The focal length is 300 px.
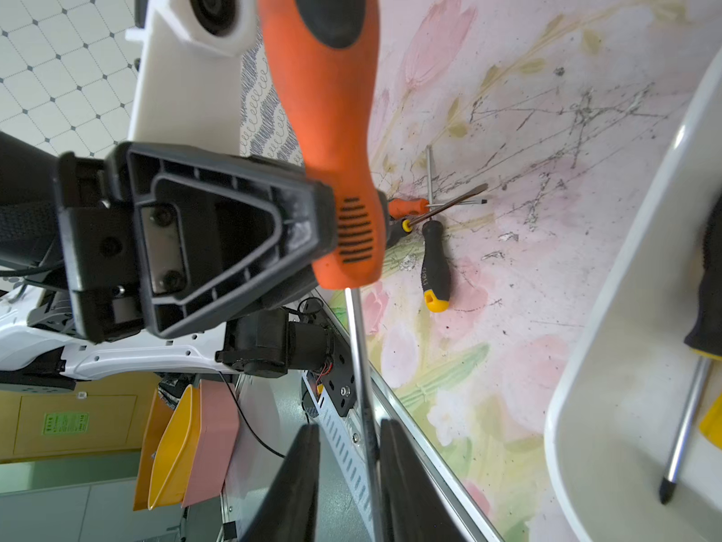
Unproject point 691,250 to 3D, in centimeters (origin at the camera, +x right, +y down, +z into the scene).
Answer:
(16.7, -1.0, 16.3)

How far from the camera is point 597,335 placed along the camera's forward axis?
15.1cm

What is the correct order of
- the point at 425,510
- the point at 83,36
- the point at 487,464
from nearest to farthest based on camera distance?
the point at 425,510 < the point at 487,464 < the point at 83,36

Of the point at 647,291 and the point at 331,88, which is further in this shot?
the point at 647,291

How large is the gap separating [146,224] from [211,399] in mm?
726

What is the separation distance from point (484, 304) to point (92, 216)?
0.887ft

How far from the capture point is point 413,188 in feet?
1.24

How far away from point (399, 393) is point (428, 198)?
0.663ft

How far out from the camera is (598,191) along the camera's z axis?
0.22 metres

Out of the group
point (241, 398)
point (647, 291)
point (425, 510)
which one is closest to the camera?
point (425, 510)

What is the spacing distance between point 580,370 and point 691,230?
0.09m

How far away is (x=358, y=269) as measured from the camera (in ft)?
0.28

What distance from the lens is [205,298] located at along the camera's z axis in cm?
9.9

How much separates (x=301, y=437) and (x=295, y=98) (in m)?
0.09

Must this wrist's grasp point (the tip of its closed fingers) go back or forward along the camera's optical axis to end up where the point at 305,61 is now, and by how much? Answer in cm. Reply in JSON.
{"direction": "back", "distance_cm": 2.3}

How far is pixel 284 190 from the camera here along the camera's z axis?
0.08 meters

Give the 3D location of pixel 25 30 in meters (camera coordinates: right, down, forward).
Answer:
(-0.479, -0.319, 0.399)

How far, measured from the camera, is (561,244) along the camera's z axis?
0.763 ft

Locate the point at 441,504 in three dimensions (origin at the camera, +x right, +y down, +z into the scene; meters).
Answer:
(0.017, 0.046, 0.066)

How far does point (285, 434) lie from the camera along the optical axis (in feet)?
1.72

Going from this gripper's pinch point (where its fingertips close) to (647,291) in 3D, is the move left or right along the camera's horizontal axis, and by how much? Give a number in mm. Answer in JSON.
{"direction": "right", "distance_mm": 146}

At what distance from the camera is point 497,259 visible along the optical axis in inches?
10.71

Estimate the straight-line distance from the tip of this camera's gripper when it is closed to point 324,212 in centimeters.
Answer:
6.6

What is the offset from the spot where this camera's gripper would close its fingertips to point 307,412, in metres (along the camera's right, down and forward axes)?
(-0.081, 0.159, 0.384)

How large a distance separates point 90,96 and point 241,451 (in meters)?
0.70

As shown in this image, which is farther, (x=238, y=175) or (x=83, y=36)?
(x=83, y=36)

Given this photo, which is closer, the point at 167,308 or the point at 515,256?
the point at 167,308
